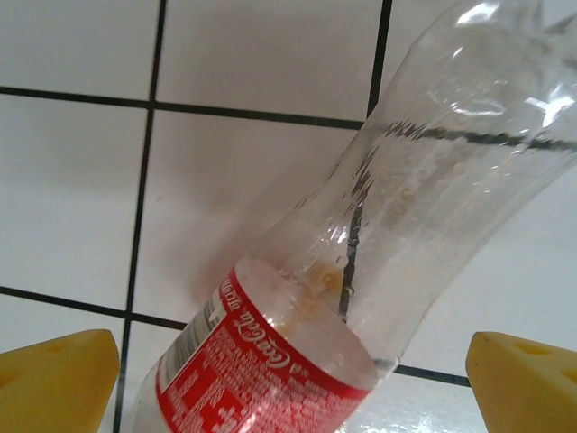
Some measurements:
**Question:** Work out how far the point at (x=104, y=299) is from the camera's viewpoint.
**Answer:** 171 millimeters

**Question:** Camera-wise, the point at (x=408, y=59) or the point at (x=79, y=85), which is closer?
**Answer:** the point at (x=408, y=59)

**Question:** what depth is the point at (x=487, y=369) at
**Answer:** 86 millimeters

